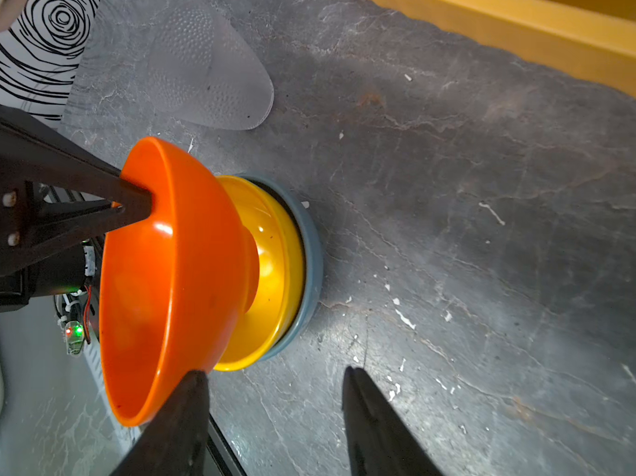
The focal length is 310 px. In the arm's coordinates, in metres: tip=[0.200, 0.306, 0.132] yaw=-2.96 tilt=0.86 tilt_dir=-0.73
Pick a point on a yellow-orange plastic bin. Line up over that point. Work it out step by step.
Yellow-orange plastic bin: at (606, 28)
Where the gripper would land: (384, 321)
Offset right in the image: about 0.094 m
Offset up in the image: about 0.098 m
Image right, in the arm's axes = (cos(yaw), sin(yaw)) = (cos(-2.96), sin(-2.96)) = (-0.984, -0.181)
Image up, in the arm's axes = (-sin(yaw), cos(yaw)) = (0.181, -0.984)
Move = offset right * image right + offset up * image up = 0.094 * (-0.984, -0.181) + 0.098 * (0.181, -0.984) = (-0.075, -0.113) m
Target = tip + move = (0.200, 0.306) + (-0.075, -0.113) = (0.125, 0.193) m
Length of the move = sqrt((-0.075)^2 + (-0.113)^2) = 0.136 m
Lined up before moving (within 0.02 m)? 0.136 >= 0.02, so no
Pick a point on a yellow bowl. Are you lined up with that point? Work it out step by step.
Yellow bowl: at (269, 316)
Where the gripper would land: (384, 321)
Offset right in the image: about -0.042 m
Offset up in the image: about 0.007 m
Image right, in the arm's axes = (cos(yaw), sin(yaw)) = (cos(-2.96), sin(-2.96)) = (-0.984, -0.181)
Image up, in the arm's axes = (-sin(yaw), cos(yaw)) = (0.181, -0.984)
Move = offset right * image right + offset up * image up = -0.042 * (-0.984, -0.181) + 0.007 * (0.181, -0.984) = (0.043, 0.001) m
Target = tip + move = (0.200, 0.306) + (0.043, 0.001) = (0.243, 0.307) m
Length of the move = sqrt(0.043^2 + 0.001^2) = 0.043 m
Lined up (within 0.02 m)? 0.043 >= 0.02, so no
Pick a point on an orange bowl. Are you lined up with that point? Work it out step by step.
Orange bowl: at (179, 272)
Where the gripper would land: (384, 321)
Offset right in the image: about -0.031 m
Offset up in the image: about 0.030 m
Image right, in the arm's axes = (cos(yaw), sin(yaw)) = (cos(-2.96), sin(-2.96)) = (-0.984, -0.181)
Image up, in the arm's axes = (-sin(yaw), cos(yaw)) = (0.181, -0.984)
Move = offset right * image right + offset up * image up = -0.031 * (-0.984, -0.181) + 0.030 * (0.181, -0.984) = (0.036, -0.024) m
Target = tip + move = (0.200, 0.306) + (0.036, -0.024) = (0.236, 0.282) m
Length of the move = sqrt(0.036^2 + (-0.024)^2) = 0.043 m
Lined up (within 0.02 m)? 0.043 >= 0.02, so no
